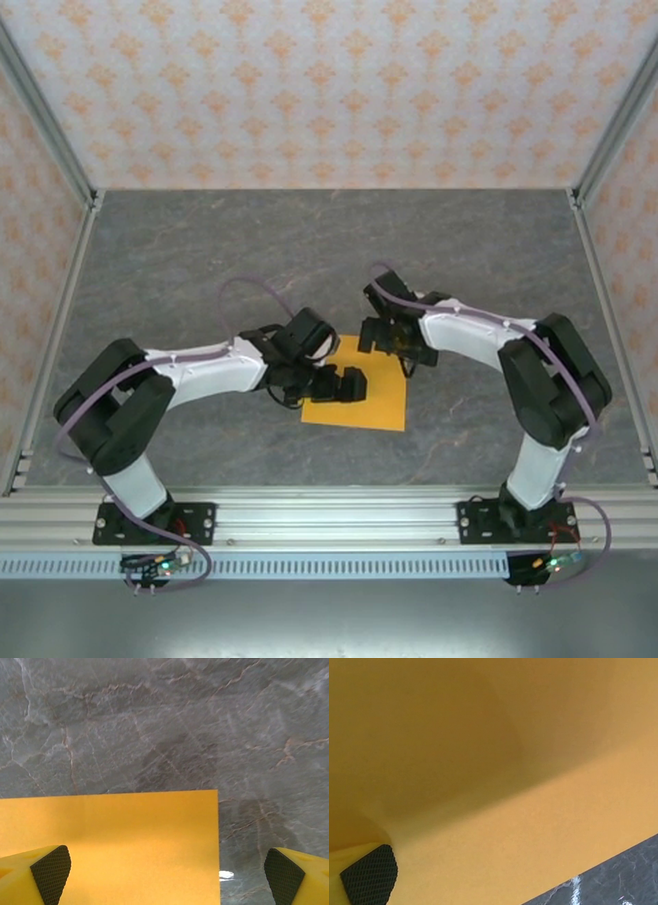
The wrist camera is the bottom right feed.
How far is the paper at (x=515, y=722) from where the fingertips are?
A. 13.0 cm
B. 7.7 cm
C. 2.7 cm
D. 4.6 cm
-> D.
